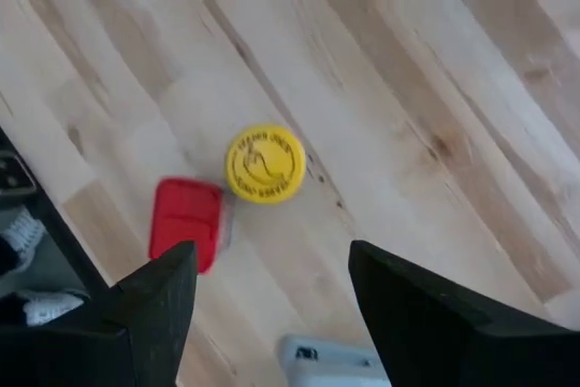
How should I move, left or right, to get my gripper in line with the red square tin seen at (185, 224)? Left, as far as I can tell.
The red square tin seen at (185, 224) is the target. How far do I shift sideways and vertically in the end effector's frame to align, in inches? Move the gripper 2.0 inches left and 1.9 inches down.
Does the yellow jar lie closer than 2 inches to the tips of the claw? no
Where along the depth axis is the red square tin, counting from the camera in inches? 9.5 inches.
